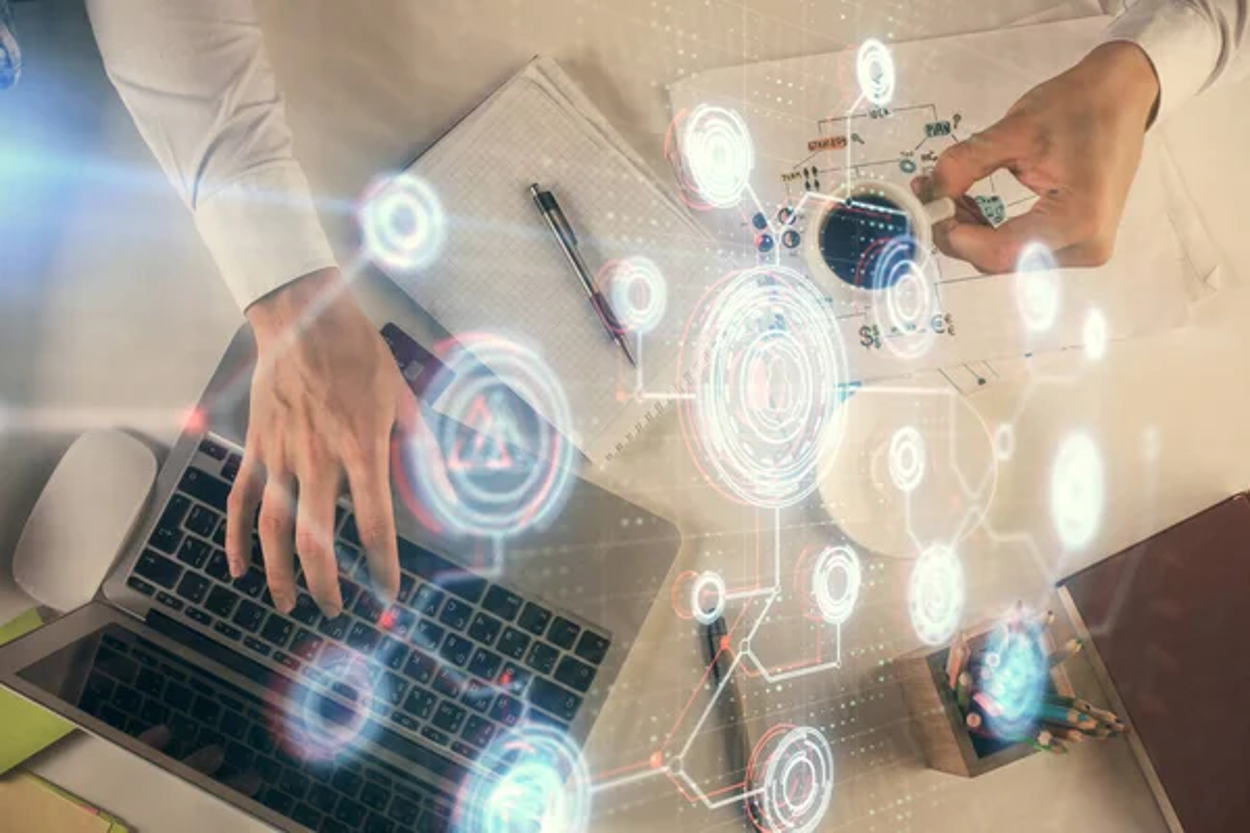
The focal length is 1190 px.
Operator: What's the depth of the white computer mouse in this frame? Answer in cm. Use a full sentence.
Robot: The camera is separated from the white computer mouse by 69.1 cm.
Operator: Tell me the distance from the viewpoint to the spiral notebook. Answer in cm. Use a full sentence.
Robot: The range from the camera to the spiral notebook is 76.1 cm.
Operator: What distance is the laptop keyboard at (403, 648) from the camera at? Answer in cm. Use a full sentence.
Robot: From the lens, the laptop keyboard at (403, 648) is about 68.8 cm away.
